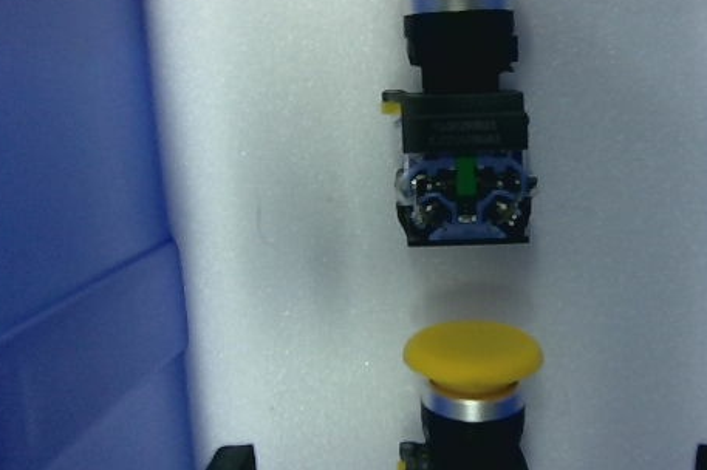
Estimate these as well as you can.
Which side of centre, left or right, is the only one the yellow-capped button at pixel (472, 357) is absent from? Answer: left
Suppose I mirror this picture across its vertical axis. Would the blue bin at pixel (56, 314) then appear on the right or left? Answer: right
Would a gripper starting at the right edge of the image have more or less risk of hitting the blue bin at pixel (56, 314) than one at the left edge? Answer: less
